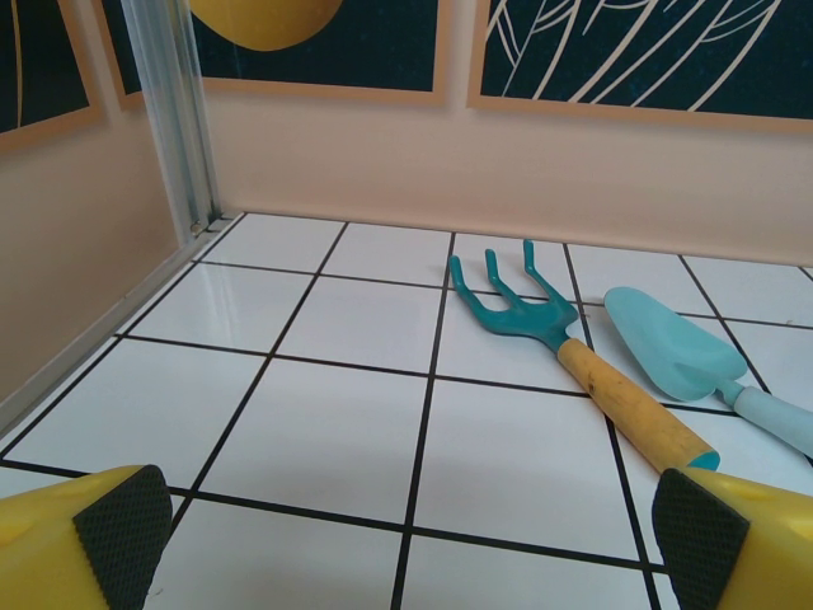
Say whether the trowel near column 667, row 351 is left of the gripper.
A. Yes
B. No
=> B
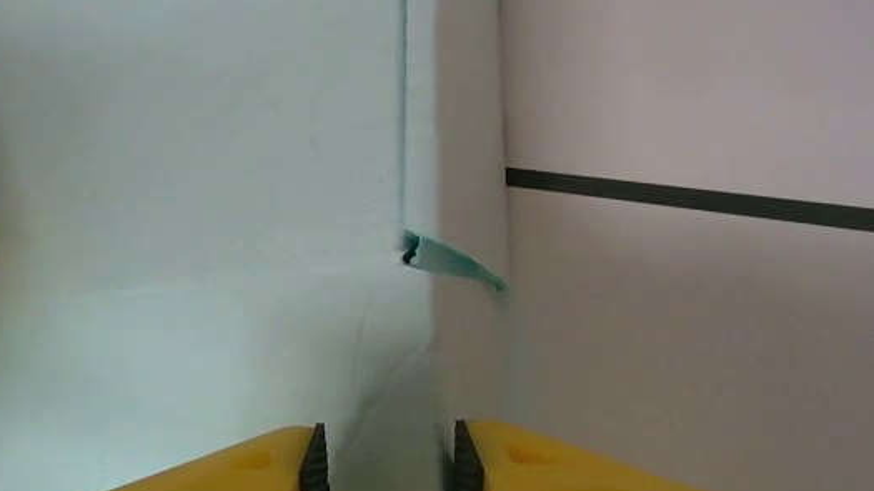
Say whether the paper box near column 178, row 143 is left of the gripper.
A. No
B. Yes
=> B
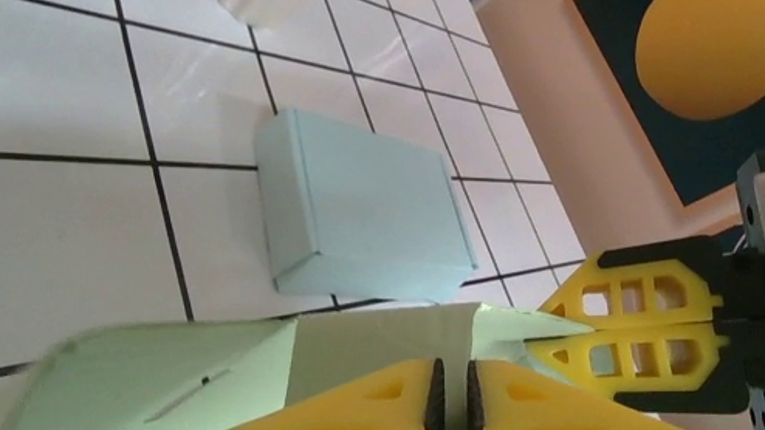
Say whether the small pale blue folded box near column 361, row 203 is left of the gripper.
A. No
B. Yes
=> B
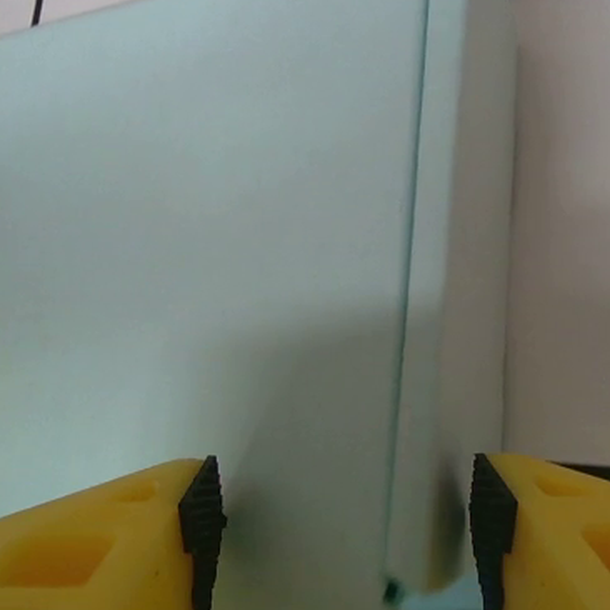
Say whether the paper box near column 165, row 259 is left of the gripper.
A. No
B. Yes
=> B
